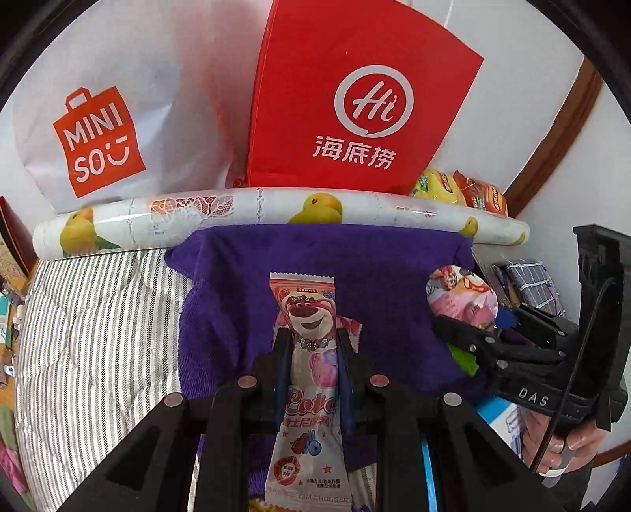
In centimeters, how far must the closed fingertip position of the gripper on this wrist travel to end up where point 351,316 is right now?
9.8

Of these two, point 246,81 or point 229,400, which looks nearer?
point 229,400

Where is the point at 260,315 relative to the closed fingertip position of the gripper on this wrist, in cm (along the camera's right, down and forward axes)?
(-4.2, 0.0, 6.8)

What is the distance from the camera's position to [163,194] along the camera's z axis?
0.183m

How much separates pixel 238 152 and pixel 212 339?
0.716ft

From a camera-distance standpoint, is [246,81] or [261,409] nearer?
[261,409]

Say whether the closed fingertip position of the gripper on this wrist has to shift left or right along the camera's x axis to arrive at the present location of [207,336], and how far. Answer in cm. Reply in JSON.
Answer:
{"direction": "left", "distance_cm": 6.8}

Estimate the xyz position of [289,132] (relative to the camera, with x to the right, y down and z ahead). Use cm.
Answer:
(-2.1, -13.8, 20.7)

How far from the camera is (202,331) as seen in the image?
14.3 cm

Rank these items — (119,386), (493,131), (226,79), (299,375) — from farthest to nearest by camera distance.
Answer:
(493,131), (226,79), (119,386), (299,375)

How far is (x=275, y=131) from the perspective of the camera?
0.204m

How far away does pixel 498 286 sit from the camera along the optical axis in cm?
32.1

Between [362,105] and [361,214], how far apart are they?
0.113 meters

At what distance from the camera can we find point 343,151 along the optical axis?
9.32 inches

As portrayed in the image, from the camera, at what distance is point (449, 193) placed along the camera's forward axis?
0.358 metres

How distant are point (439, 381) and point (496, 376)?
117 millimetres

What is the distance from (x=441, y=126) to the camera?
0.708ft

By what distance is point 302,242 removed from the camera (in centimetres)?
23.3

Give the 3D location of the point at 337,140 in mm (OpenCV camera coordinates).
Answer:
(27, -138, 223)

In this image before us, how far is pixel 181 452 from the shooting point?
0.049 m

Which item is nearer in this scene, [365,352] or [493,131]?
[365,352]

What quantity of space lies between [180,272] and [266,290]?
0.269ft

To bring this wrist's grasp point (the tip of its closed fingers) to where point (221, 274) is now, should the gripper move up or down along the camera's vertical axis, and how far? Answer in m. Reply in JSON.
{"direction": "up", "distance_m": 0.034}

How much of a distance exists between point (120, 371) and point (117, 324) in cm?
4.4

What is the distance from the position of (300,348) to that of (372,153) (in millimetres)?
229

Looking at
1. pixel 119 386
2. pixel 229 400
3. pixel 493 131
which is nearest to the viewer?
pixel 229 400

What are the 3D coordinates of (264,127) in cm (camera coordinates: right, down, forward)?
(-4.5, -14.0, 19.7)
